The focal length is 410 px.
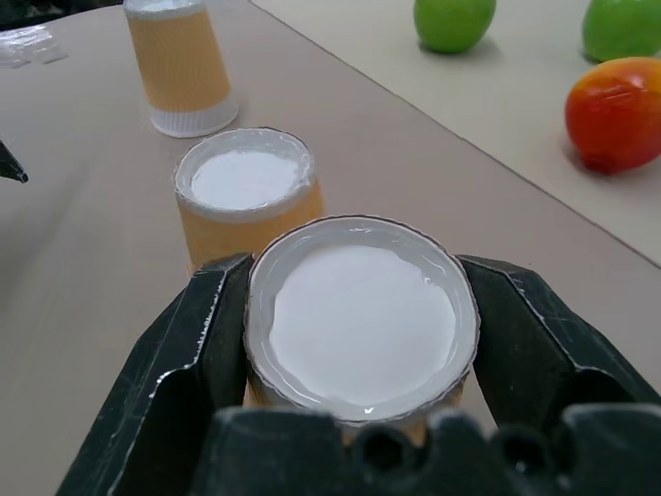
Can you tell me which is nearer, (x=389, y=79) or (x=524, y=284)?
(x=524, y=284)

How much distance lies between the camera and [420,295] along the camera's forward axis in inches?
3.46

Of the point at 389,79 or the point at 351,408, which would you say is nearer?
the point at 351,408

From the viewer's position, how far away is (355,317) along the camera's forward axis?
0.281ft

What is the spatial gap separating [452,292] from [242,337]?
0.045 metres

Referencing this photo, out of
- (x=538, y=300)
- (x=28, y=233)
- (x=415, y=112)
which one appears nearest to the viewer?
(x=538, y=300)

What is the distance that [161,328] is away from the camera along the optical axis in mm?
65

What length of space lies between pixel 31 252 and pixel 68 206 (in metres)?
0.043

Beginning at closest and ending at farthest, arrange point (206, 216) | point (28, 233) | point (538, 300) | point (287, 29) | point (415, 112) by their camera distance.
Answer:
point (538, 300), point (206, 216), point (28, 233), point (415, 112), point (287, 29)

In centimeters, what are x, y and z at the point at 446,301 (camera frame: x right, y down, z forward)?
(2.6, 1.1, 8.6)

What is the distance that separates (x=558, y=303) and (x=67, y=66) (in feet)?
1.716

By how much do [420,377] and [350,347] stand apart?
0.015 metres

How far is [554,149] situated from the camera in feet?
1.032

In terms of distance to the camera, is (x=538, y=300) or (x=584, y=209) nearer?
(x=538, y=300)

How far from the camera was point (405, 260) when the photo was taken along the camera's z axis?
94mm

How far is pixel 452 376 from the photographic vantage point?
7.5 cm

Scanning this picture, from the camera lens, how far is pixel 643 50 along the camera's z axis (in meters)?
0.367

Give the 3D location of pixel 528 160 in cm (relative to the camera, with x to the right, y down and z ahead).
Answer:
(15.4, -6.6, 30.6)

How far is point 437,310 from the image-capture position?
0.278ft

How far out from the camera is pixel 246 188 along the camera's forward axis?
0.491 ft

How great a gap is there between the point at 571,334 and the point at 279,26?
53.8 centimetres

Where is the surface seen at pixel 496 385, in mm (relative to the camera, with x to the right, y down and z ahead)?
(34, 28, 81)
